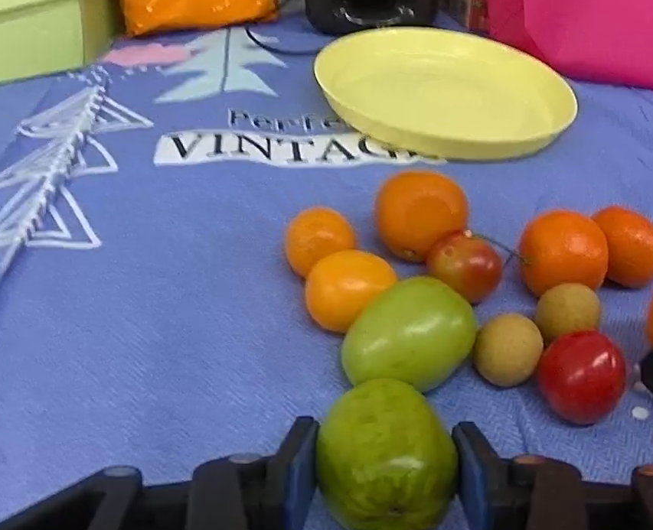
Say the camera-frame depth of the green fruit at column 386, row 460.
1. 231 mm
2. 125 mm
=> 2.
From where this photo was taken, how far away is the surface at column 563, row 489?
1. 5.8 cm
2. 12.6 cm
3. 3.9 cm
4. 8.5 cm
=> 4.
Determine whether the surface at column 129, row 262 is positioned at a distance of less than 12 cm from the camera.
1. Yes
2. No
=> 2.
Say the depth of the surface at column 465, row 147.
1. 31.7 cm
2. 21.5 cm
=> 1.
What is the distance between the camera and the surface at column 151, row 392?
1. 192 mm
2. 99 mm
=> 1.
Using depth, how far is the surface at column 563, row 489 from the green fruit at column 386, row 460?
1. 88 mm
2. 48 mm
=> 2.
